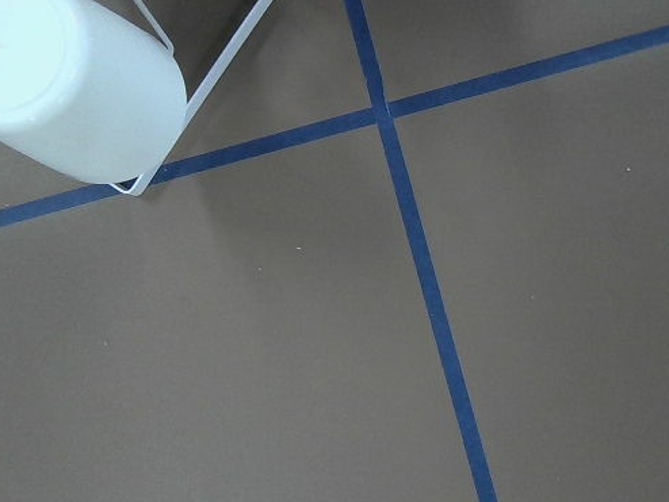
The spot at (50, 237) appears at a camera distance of 15 in.
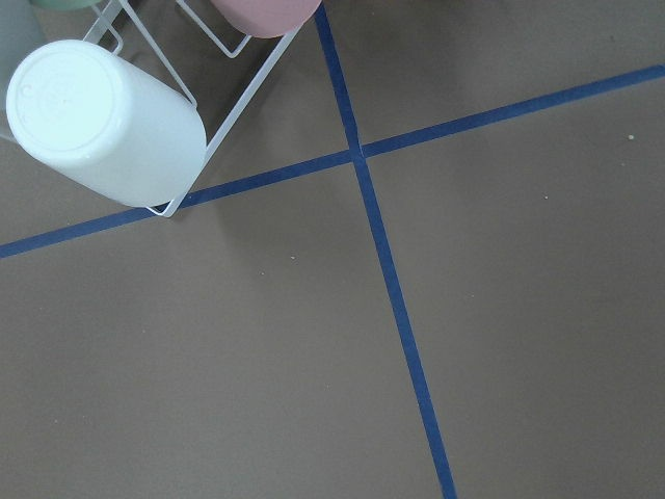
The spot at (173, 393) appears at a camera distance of 14 in.
